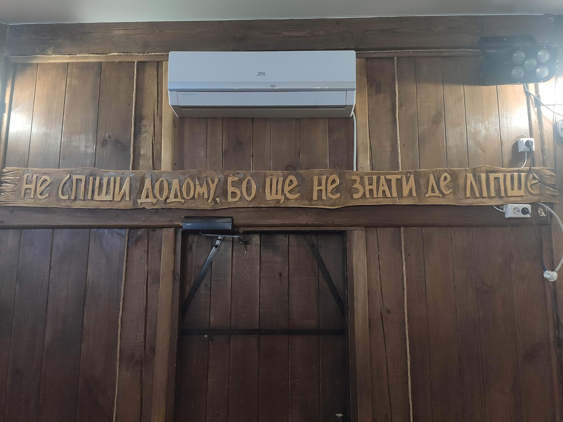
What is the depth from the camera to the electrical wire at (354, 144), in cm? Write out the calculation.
Edges: (354, 112), (355, 170)
Actual size across the view ≈ 30.4 cm
Apparent size = √((355 − 354)² + (170 − 112)²) = 58 px
Focal length ≈ 420 px
Distance = focal length × actual size / apparent size = 420 × 30.4 / 58 = 220.1 cm
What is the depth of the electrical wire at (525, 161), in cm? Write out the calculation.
Edges: (526, 151), (522, 167)
Actual size across the view ≈ 8.8 cm
Apparent size = √((526 − 522)² + (167 − 151)²) = 16 px
Distance = focal length × actual size / apparent size = 420 × 8.8 / 16 = 231.0 cm
